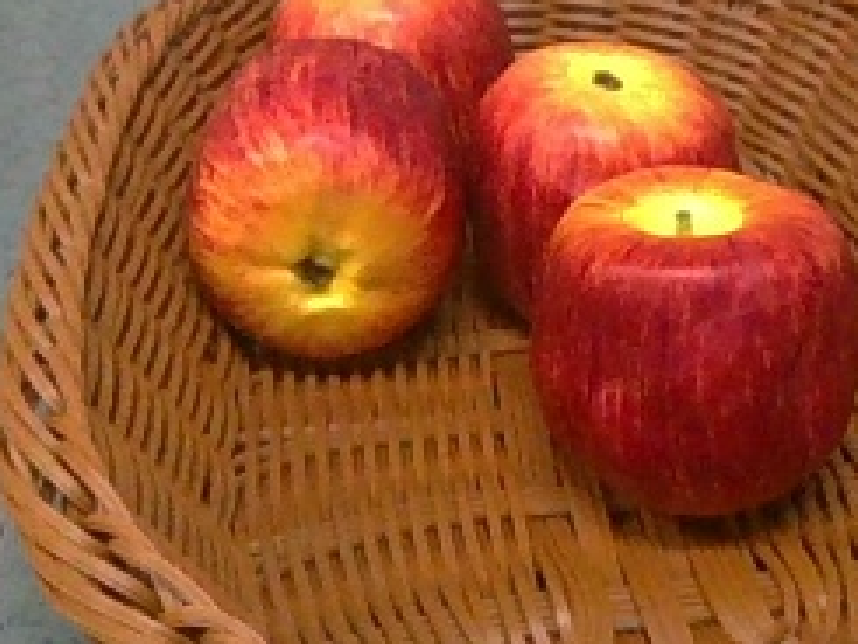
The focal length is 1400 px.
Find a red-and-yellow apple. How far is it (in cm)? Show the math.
Position in the image: (695, 348)
Edges: (695, 169), (695, 512)
Size in pixels = 512 - 169 = 343 px
Physical size ~ 6.9 cm
Depth = focal length * physical size / size in pixels = 1400 * 6.9 / 343 = 28.2 cm
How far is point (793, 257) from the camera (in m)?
0.264
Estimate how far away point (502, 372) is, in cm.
34.0
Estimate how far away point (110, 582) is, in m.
0.201
